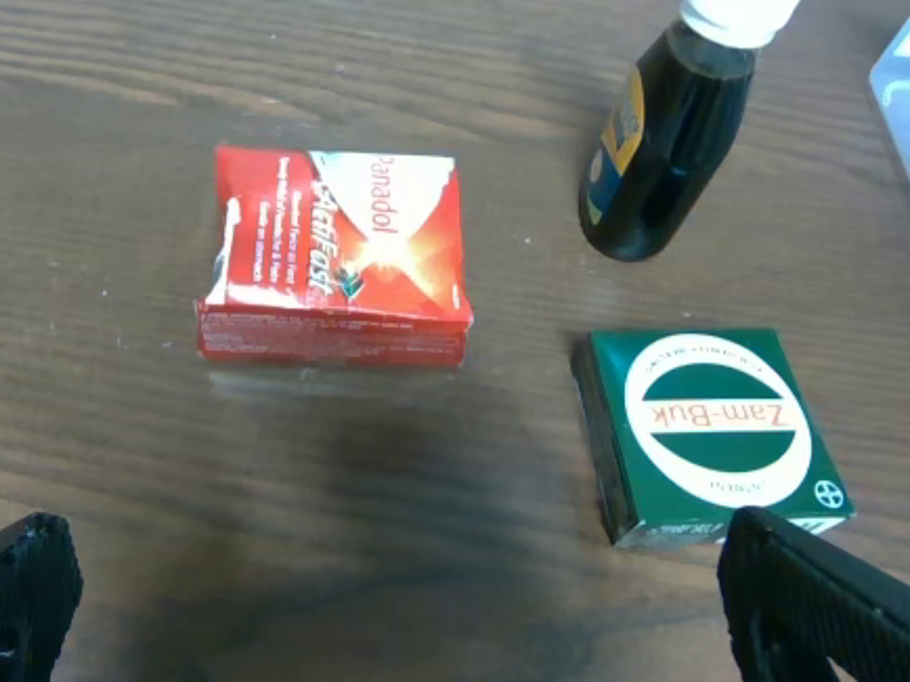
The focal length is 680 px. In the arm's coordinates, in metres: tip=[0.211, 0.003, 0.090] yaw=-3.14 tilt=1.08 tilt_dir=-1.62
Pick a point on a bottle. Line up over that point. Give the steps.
Bottle: pixel (667, 135)
Going straight down, the gripper lands at: (339, 662)
Offset right in the picture ≈ 0.097 m
Offset up in the picture ≈ 0.148 m
Picture right, in the arm's axes = (cos(yaw), sin(yaw)) = (cos(-3.14), sin(-3.14)) = (-1.000, -0.002)
Picture up, in the arm's axes = (-sin(yaw), cos(yaw)) = (0.002, -1.000)
Move = offset right · picture right + offset up · picture up = 0.097 · (-1.000, -0.002) + 0.148 · (0.002, -1.000) = (-0.097, -0.148) m
Target = tip + move = (0.211, 0.003) + (-0.097, -0.148) = (0.114, -0.145) m
Distance to move = √((-0.097)² + (-0.148)²) = 0.177 m
Lined up before moving (within 0.02 m)? 0.177 ≥ 0.02, so no
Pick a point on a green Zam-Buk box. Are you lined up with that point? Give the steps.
Green Zam-Buk box: pixel (705, 439)
Going straight down, the gripper lands at: (339, 662)
Offset right in the picture ≈ 0.103 m
Offset up in the picture ≈ 0.057 m
Picture right, in the arm's axes = (cos(yaw), sin(yaw)) = (cos(-3.14), sin(-3.14)) = (-1.000, -0.002)
Picture up, in the arm's axes = (-sin(yaw), cos(yaw)) = (0.002, -1.000)
Move = offset right · picture right + offset up · picture up = 0.103 · (-1.000, -0.002) + 0.057 · (0.002, -1.000) = (-0.103, -0.057) m
Target = tip + move = (0.211, 0.003) + (-0.103, -0.057) = (0.108, -0.054) m
Distance to move = √((-0.103)² + (-0.057)²) = 0.118 m
Lined up (within 0.02 m)? 0.118 ≥ 0.02, so no
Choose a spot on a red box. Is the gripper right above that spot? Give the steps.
Red box: pixel (338, 290)
Going straight down, the gripper lands at: (339, 662)
Offset right in the picture ≈ -0.006 m
Offset up in the picture ≈ 0.098 m
Picture right, in the arm's axes = (cos(yaw), sin(yaw)) = (cos(-3.14), sin(-3.14)) = (-1.000, -0.002)
Picture up, in the arm's axes = (-sin(yaw), cos(yaw)) = (0.002, -1.000)
Move = offset right · picture right + offset up · picture up = -0.006 · (-1.000, -0.002) + 0.098 · (0.002, -1.000) = (0.006, -0.098) m
Target = tip + move = (0.211, 0.003) + (0.006, -0.098) = (0.217, -0.095) m
Distance to move = √(0.006² + (-0.098)²) = 0.098 m
Lined up (within 0.02 m)? 0.098 ≥ 0.02, so no
